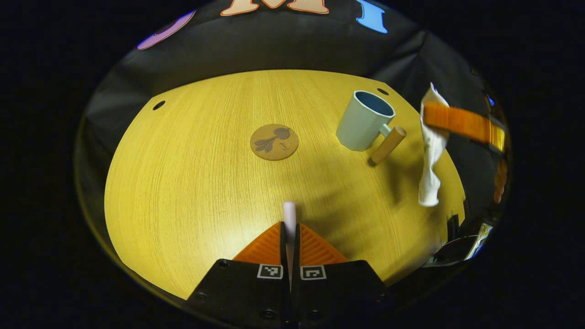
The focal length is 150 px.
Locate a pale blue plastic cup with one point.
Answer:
[364, 121]

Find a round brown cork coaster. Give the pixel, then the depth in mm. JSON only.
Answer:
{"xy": [274, 142], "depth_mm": 237}

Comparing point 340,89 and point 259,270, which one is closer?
point 259,270

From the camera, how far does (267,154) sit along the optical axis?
0.739 feet

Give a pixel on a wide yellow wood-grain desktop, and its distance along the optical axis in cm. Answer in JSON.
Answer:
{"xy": [192, 183], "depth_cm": 18.9}

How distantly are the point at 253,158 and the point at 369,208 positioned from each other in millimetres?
202

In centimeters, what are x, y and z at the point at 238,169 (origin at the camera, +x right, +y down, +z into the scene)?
(-8.0, 0.6, 20.9)

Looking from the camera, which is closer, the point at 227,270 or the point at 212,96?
the point at 227,270

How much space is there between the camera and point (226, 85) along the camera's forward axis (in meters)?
0.338

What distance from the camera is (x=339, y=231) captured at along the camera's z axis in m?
0.176

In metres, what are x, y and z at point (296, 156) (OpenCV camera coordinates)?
(0.007, -0.017, 0.231)

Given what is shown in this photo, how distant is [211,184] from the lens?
19.3 cm

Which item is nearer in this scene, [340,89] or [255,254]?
[255,254]

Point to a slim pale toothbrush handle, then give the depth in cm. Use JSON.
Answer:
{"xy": [289, 215], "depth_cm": 13.9}

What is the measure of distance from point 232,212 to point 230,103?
0.889 ft

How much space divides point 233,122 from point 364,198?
27.9 centimetres

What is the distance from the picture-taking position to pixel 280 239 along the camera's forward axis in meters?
0.112

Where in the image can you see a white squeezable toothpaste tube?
(431, 151)

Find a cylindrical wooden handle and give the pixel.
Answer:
(387,145)

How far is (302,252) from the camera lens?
0.096 meters

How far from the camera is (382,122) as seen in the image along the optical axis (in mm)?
177

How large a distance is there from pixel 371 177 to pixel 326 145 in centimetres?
10.1

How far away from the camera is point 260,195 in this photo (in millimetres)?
195
